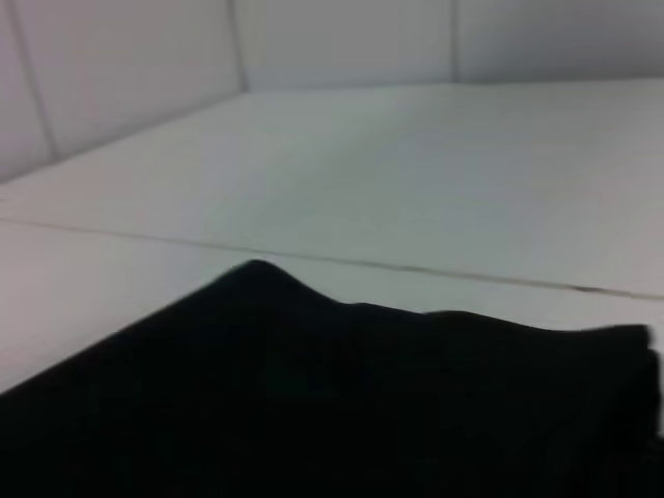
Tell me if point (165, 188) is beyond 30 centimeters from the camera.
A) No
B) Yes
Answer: B
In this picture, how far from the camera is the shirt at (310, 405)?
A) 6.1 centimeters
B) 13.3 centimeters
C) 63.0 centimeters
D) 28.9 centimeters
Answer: D
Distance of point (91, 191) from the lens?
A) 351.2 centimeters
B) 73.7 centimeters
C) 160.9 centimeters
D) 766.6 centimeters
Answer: B
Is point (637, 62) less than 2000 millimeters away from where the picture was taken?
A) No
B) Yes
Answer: B
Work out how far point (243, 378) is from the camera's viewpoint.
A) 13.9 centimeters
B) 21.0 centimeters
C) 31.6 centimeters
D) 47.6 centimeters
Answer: C
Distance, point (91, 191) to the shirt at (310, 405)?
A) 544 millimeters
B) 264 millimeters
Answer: A
